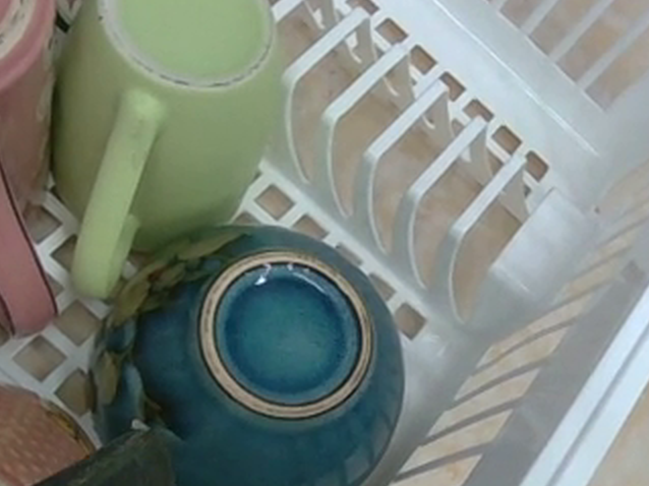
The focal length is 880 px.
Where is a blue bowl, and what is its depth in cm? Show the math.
Pixel: (251, 360)
Endpoints: (128, 282), (380, 458)
Size in the image = √((380 - 128)² + (458 - 282)²) = 307 px
True size ≈ 11.1 cm
Distance from the camera = focal length × true size / size in the image = 880 × 11.1 / 307 = 31.8 cm
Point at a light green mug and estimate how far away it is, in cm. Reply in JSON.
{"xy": [173, 66], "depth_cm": 27.6}
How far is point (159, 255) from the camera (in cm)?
32.8
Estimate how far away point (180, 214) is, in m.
0.333
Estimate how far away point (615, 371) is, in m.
0.269
